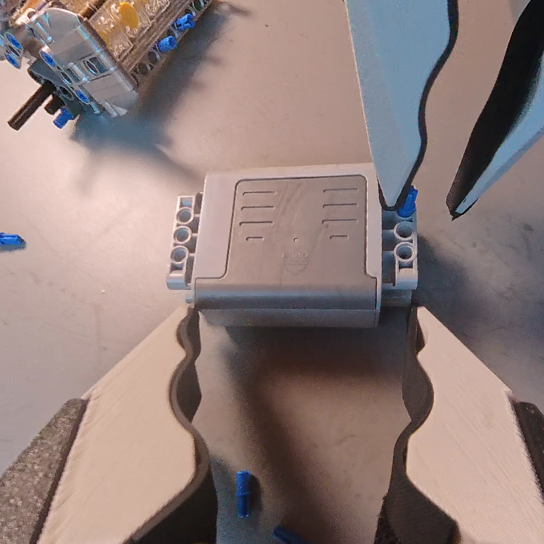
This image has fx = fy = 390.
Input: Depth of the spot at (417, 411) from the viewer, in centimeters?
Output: About 9.5 centimeters from the camera.
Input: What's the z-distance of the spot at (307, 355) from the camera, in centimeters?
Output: Close to 15.0 centimeters.
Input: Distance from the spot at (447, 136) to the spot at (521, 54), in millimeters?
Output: Somewhere around 83 millimeters.
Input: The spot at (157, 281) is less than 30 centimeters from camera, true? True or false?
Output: True.
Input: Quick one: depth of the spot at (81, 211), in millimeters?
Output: Around 205 millimeters.
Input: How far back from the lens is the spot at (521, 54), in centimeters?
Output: That's 10.0 centimeters.
